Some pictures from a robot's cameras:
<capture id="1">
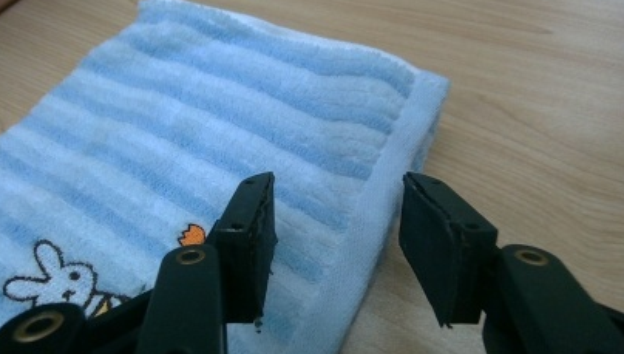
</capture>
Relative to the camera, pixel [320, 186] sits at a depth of 11 centimeters.
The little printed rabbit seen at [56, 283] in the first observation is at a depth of 10 centimeters.
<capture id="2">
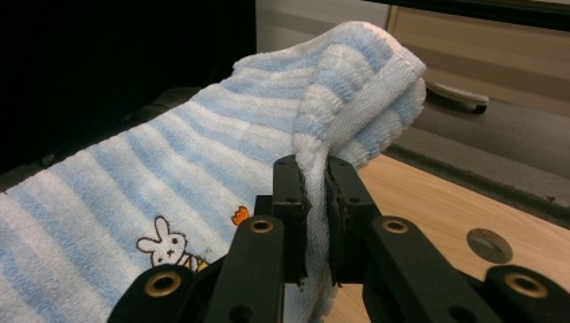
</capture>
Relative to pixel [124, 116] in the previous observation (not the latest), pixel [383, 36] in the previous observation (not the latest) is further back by 4 centimeters.
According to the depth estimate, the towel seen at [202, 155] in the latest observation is 16 centimeters from the camera.
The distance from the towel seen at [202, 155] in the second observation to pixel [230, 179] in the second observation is 3 centimeters.
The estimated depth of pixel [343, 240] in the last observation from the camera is 8 centimeters.
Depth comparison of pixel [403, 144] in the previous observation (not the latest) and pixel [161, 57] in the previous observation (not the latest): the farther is pixel [161, 57] in the previous observation (not the latest).
